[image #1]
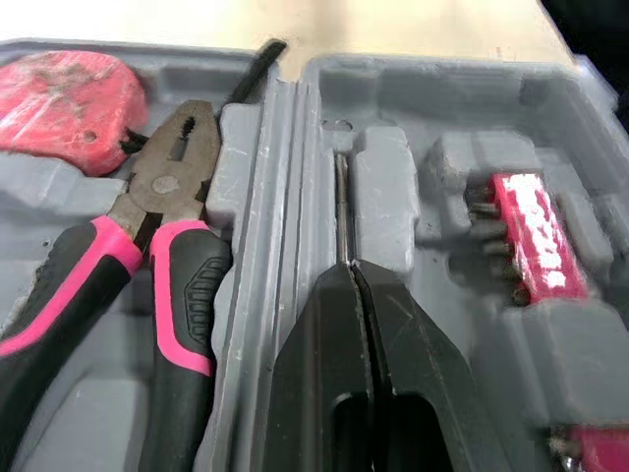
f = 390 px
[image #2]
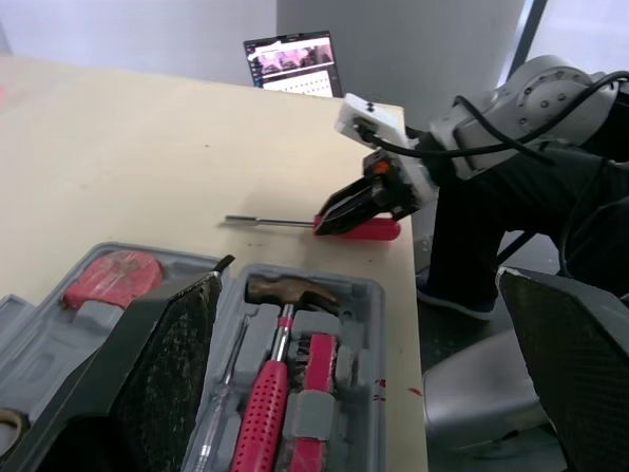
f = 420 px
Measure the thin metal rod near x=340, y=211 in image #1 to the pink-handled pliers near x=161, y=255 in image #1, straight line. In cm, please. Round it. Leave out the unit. 5
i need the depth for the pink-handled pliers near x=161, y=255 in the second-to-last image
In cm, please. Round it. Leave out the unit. 10
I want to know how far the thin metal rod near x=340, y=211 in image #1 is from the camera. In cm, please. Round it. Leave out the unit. 12
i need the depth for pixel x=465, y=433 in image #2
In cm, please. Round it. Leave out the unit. 41
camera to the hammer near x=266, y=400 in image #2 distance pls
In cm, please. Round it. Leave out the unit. 24
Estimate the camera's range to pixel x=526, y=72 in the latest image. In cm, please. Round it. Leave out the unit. 30
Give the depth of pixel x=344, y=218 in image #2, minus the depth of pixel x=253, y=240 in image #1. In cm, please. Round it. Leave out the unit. 27
